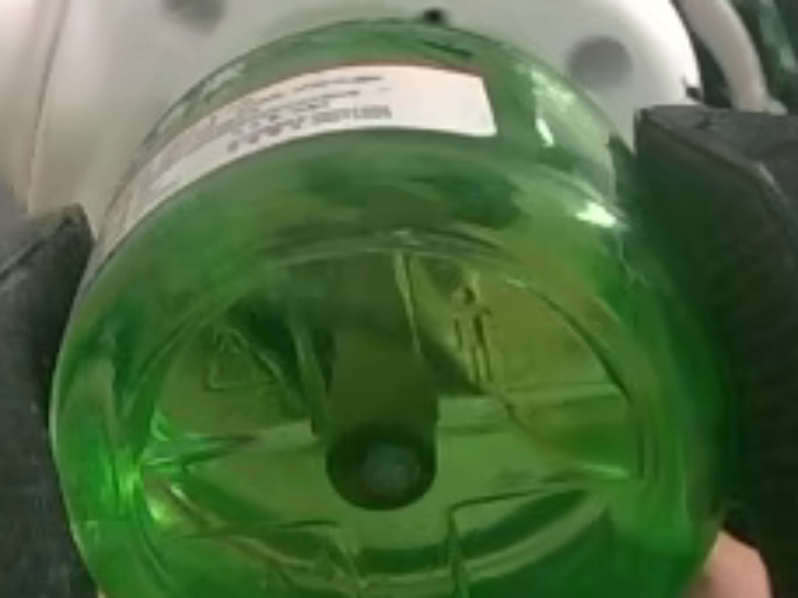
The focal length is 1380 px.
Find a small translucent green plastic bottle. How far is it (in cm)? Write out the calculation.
Pixel: (390, 424)
Edge pixels: (72, 509), (660, 265)
Span in pixels = √((660 - 72)² + (509 - 265)²) = 637 px
True span ≈ 4.1 cm
Depth = focal length × true span / span in pixels = 1380 × 4.1 / 637 = 8.9 cm
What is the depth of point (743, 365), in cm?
8.4
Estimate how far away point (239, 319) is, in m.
0.088
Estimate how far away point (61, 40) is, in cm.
13.7
